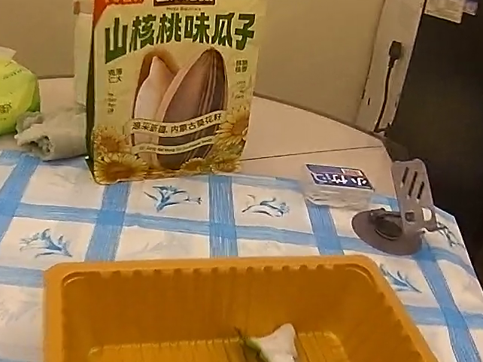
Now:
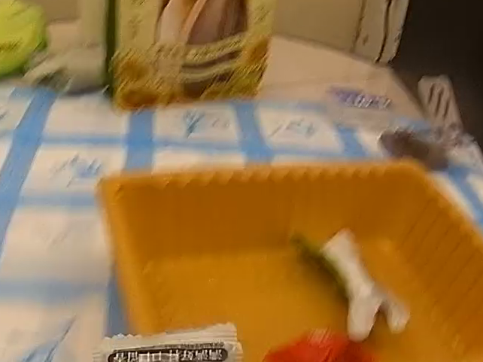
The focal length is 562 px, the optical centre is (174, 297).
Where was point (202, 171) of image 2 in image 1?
[151, 260]
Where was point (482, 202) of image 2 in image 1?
[449, 289]
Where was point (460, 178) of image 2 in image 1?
[428, 263]
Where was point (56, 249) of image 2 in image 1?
[11, 325]
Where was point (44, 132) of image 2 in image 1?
[21, 202]
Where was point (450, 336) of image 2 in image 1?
out of view
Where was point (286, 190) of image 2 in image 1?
[229, 284]
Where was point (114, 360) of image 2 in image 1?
moved
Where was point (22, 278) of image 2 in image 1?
out of view
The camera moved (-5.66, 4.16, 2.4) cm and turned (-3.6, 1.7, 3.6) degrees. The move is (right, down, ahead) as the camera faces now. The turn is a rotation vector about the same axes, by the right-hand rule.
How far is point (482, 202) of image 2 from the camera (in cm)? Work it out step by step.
Same point in image 1: (449, 289)
Lens distortion: too large to triangulate
Depth ≈ 53.7 cm
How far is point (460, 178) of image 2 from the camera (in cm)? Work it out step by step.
Same point in image 1: (428, 263)
Lens distortion: too large to triangulate
Depth ≈ 56.6 cm
